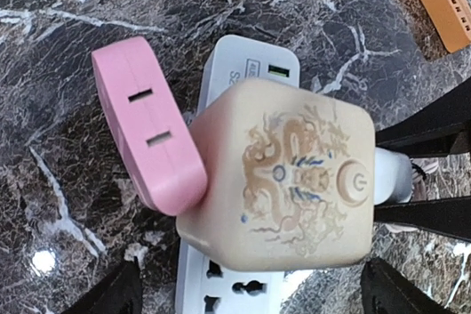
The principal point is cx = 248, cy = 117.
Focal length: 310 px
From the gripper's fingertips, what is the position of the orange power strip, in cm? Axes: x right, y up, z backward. [19.8, 17.3, -15.9]
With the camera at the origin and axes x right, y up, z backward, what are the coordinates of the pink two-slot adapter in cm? [-2.6, -0.3, -7.6]
